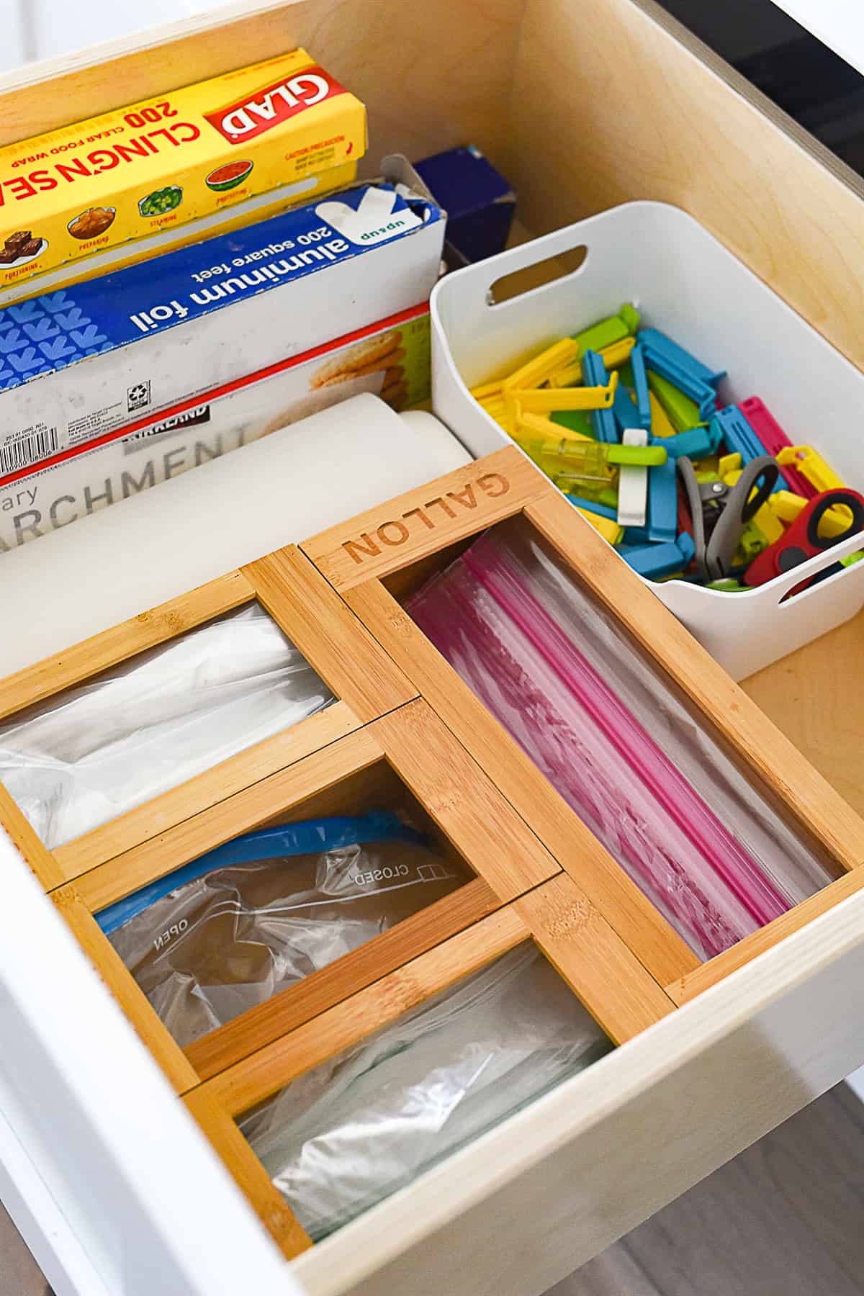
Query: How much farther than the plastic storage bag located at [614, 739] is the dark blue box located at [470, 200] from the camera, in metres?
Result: Roughly 0.179 meters.
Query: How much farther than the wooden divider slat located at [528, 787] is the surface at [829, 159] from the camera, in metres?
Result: Roughly 0.121 meters.
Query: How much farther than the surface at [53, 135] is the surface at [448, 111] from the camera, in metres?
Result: Roughly 0.157 meters.
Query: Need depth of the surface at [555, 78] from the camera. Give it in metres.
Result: Roughly 1.030 meters.
